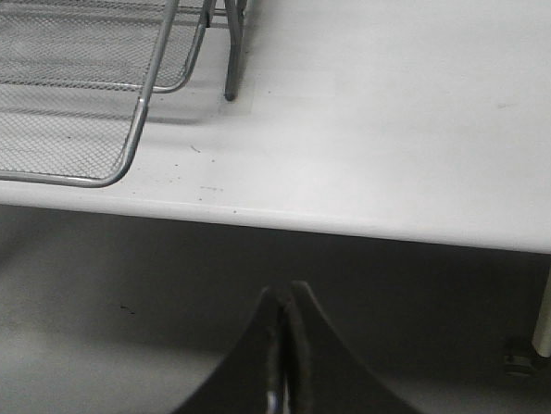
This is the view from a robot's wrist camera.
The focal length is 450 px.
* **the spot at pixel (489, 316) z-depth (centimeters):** 93.6
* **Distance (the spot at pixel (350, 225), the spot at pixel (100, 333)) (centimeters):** 88.6
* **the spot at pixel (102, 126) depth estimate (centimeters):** 41.7
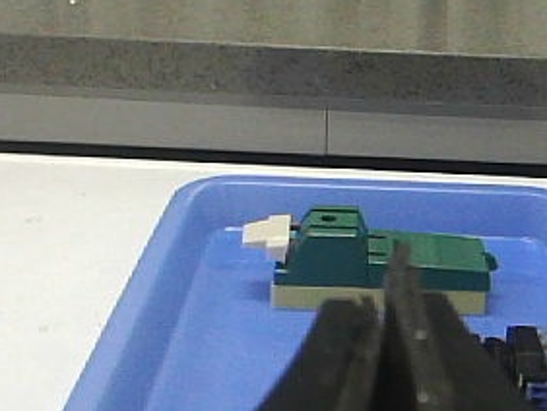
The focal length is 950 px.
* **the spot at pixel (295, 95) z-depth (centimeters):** 72.8
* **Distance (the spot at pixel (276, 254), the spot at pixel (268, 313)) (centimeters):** 3.3
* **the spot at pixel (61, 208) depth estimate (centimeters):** 67.6
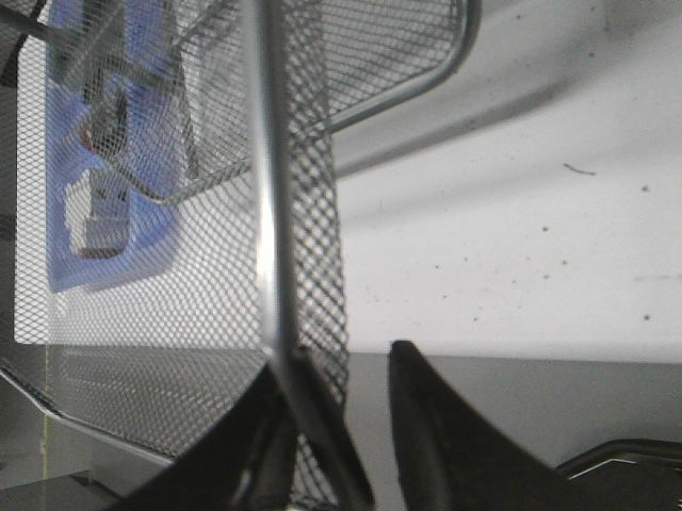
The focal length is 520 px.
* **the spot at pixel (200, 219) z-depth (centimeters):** 25.2
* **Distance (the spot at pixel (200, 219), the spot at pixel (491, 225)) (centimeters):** 13.6
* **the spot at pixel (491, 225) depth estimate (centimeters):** 19.1
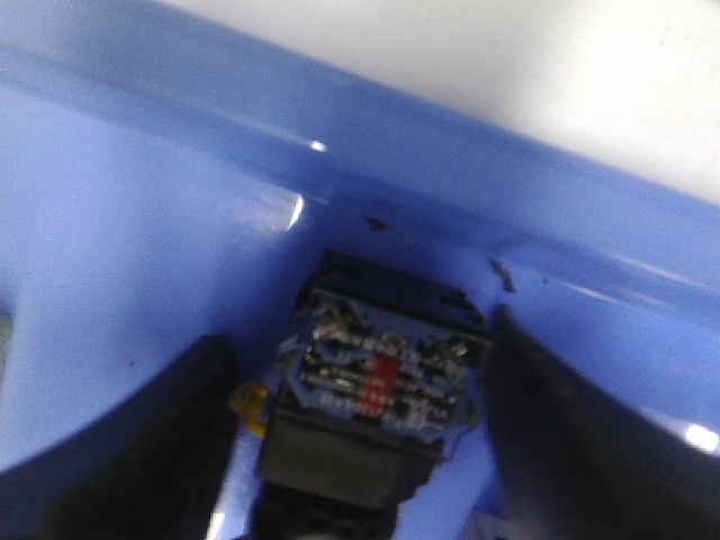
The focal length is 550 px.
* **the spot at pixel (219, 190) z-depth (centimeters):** 12.1
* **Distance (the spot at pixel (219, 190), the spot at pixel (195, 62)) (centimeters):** 3.0
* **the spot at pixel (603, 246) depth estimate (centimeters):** 11.0
